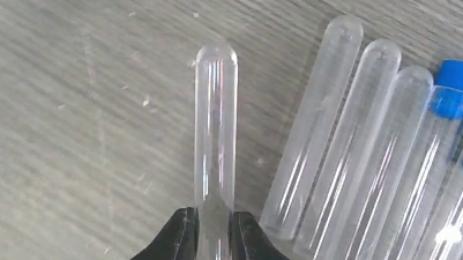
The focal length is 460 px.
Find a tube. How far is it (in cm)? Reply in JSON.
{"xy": [217, 69], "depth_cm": 16.1}
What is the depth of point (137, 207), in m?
0.17
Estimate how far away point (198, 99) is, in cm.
16.3
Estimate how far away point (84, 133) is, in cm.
17.1
